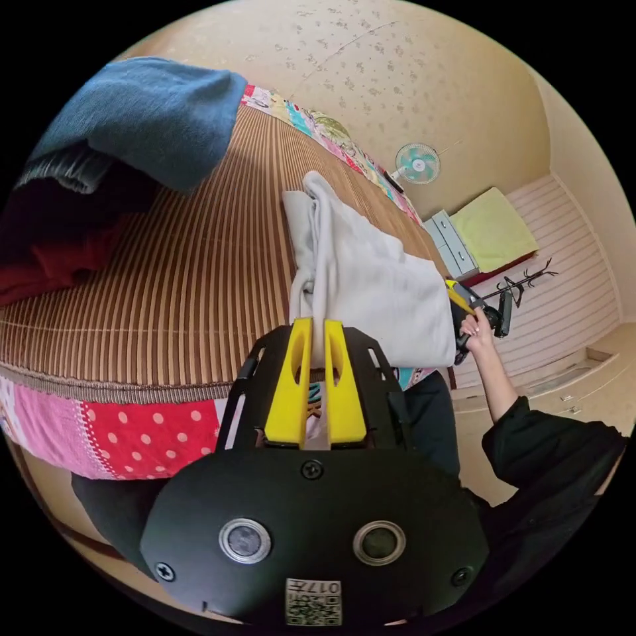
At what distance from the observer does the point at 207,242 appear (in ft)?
0.543

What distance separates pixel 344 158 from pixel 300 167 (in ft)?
1.938

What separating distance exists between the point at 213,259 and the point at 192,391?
128mm

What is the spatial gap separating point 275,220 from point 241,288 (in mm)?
136

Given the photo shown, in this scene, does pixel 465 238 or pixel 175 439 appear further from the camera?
pixel 465 238

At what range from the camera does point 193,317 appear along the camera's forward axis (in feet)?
0.450

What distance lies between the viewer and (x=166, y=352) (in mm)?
115

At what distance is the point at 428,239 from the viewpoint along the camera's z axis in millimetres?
1157

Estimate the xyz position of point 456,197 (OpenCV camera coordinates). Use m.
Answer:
(1.795, -1.697, 1.725)

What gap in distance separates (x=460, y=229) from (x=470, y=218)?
0.241m

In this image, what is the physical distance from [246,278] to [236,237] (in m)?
0.058

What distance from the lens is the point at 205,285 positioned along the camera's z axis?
0.500ft

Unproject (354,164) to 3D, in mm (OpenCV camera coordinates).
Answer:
(182, -875, 786)

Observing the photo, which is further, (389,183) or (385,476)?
(389,183)

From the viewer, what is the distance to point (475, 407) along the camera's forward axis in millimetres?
1497

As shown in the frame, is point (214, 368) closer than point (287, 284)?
Yes

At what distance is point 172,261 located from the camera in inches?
5.38

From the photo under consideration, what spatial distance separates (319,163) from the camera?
0.465 metres

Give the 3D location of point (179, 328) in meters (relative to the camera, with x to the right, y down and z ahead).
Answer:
(-0.116, 0.002, 0.127)

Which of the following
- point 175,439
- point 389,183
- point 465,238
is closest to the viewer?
point 175,439

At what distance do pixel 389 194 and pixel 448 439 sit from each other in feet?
4.201

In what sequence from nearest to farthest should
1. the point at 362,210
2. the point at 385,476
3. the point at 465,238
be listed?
the point at 385,476 → the point at 362,210 → the point at 465,238

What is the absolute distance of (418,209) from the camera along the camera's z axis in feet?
6.546
